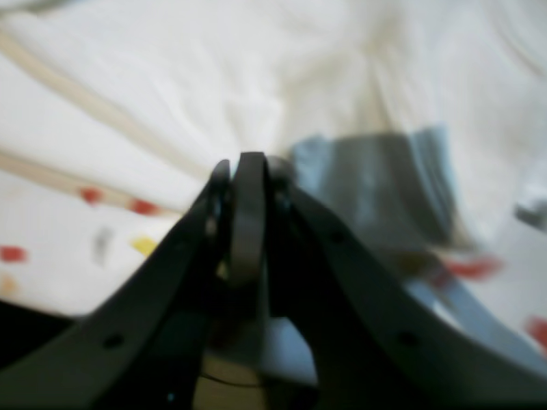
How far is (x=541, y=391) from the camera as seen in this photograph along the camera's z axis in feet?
0.164

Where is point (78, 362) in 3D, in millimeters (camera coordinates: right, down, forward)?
(-28, 22, 53)

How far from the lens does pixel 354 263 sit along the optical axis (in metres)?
0.075

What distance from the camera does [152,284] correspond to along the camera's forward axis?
6.9 cm

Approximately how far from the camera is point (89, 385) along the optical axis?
0.049 metres

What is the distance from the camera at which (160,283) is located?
7.0 centimetres

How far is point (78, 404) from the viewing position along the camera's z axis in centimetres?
4.6

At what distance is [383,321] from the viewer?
0.062 metres

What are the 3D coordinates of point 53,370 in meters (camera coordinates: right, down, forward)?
(-0.031, 0.023, 0.051)

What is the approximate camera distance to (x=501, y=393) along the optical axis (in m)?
0.050

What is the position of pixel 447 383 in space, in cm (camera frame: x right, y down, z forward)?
(2.3, 2.3, 5.1)

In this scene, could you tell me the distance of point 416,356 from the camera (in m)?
0.055
